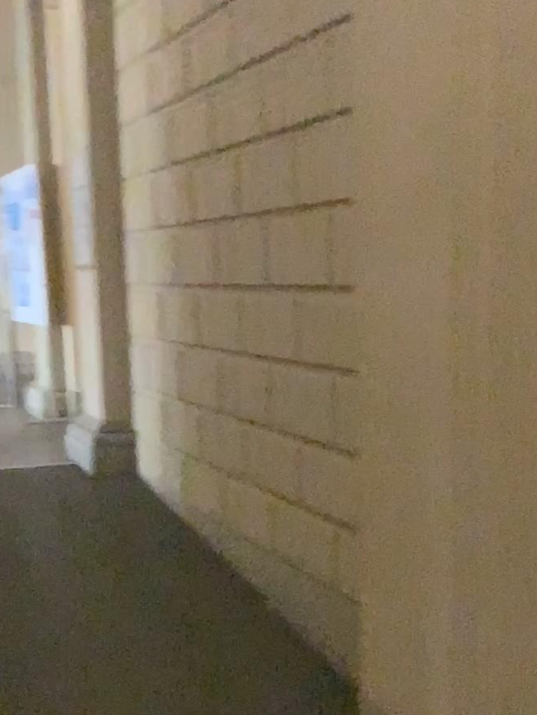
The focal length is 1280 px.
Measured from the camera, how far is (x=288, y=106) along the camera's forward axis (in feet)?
14.5

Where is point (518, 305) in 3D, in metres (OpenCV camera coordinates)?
(0.57, -0.12, 2.92)

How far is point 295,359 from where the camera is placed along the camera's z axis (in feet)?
14.9

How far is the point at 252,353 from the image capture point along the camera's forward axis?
16.4 ft

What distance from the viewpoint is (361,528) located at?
3317 mm

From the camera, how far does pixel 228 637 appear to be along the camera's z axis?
473 centimetres

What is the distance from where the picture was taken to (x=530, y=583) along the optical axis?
296 cm

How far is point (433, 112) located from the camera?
2.92m

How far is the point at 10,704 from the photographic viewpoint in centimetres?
412

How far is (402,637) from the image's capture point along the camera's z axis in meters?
3.19
